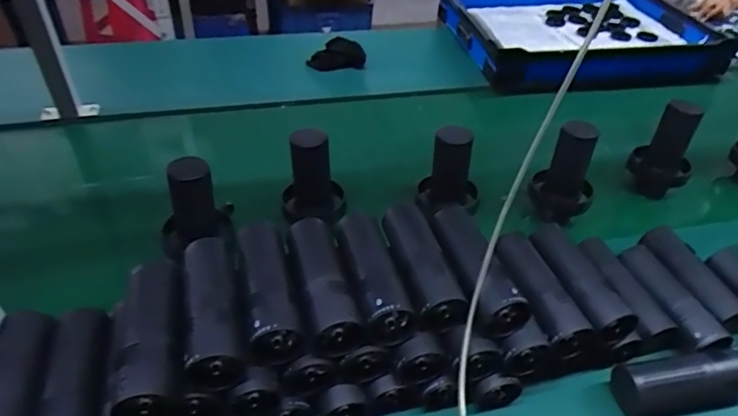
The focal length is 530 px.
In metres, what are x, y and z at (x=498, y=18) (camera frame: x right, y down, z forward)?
(0.348, -0.511, 1.435)

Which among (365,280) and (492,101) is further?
(492,101)

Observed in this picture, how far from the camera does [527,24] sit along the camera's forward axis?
1.45 meters

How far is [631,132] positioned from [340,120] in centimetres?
76.3

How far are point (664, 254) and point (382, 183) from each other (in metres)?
0.44

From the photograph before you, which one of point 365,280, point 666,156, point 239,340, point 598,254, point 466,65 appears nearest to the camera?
point 239,340

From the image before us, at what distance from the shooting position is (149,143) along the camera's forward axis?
116.6 cm

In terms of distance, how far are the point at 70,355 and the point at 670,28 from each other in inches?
63.35

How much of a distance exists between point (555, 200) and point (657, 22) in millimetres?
981

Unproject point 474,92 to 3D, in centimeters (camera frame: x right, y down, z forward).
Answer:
(23.3, -25.5, 117.4)

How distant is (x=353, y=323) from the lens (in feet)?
1.75

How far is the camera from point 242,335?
1.664 feet

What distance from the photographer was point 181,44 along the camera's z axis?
135.4cm

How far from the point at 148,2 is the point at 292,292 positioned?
158.9 centimetres

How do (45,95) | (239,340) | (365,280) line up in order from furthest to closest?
(45,95)
(365,280)
(239,340)

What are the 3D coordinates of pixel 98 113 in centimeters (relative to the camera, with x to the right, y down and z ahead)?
(-55.0, -19.2, 108.3)

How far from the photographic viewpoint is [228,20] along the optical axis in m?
2.71

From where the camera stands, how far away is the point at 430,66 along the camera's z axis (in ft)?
4.36

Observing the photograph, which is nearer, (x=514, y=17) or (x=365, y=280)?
(x=365, y=280)

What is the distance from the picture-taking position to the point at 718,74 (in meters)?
1.29

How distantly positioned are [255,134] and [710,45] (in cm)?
110.8

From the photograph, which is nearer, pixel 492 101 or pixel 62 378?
pixel 62 378

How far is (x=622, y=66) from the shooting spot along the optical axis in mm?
1295
